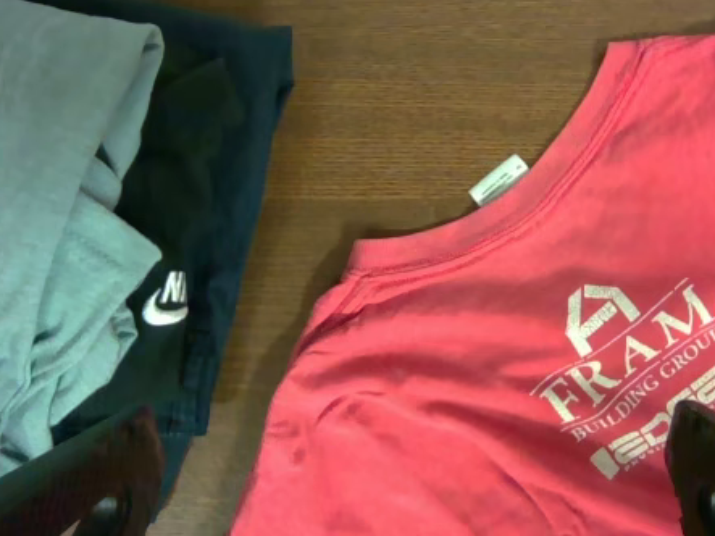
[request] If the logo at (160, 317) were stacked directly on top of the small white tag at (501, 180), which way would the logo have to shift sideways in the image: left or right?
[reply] right
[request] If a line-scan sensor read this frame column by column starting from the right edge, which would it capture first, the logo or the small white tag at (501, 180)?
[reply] the small white tag
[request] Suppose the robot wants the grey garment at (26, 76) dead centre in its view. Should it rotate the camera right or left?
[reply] left
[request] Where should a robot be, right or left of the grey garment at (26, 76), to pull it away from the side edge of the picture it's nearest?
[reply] right
